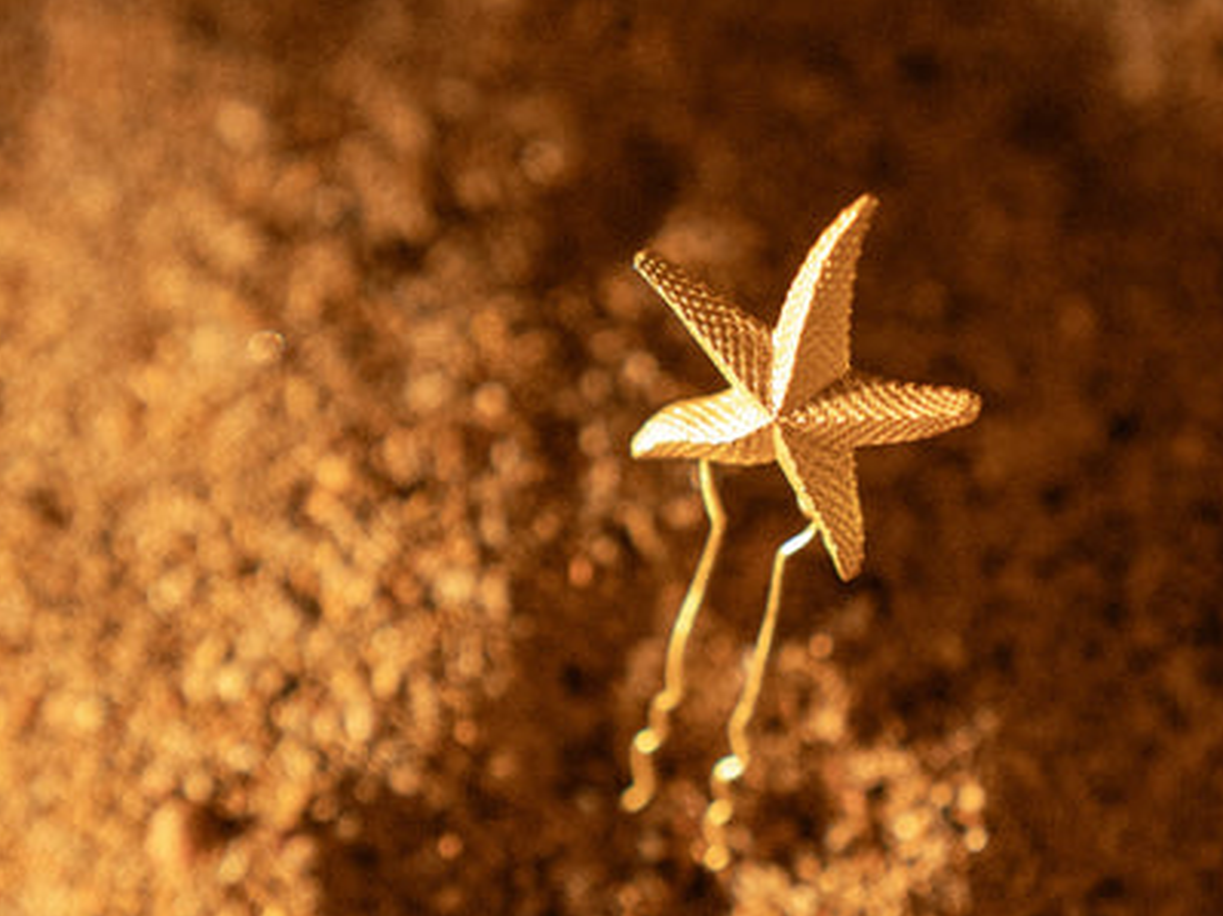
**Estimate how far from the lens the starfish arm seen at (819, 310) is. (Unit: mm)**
219 mm

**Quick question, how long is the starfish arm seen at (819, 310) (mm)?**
20 mm

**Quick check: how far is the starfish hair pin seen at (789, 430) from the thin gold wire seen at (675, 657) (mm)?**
40 mm

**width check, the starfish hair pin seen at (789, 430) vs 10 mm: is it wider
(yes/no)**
Yes

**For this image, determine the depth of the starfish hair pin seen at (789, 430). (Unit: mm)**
221 mm

